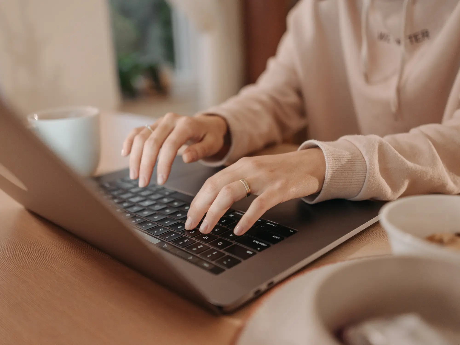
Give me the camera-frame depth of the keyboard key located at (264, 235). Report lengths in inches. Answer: 27.5 inches
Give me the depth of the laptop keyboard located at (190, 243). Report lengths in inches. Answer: 27.1 inches
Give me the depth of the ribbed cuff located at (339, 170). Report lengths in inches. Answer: 30.5 inches
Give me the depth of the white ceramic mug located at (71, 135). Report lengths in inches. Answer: 36.3 inches
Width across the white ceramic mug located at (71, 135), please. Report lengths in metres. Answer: 0.090 metres
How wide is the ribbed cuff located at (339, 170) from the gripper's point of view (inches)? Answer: 2.9 inches
